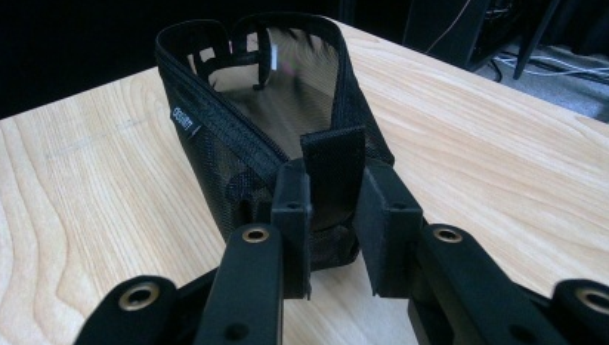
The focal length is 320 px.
How much distance separates the camera from the point at (55, 320) in mm? 149 millimetres
What's the length of the vector from the point at (541, 80) to the point at (422, 196) in mm? 1614 millimetres
Which lies at the greater depth: the point at (541, 80) or the point at (194, 216)? The point at (541, 80)
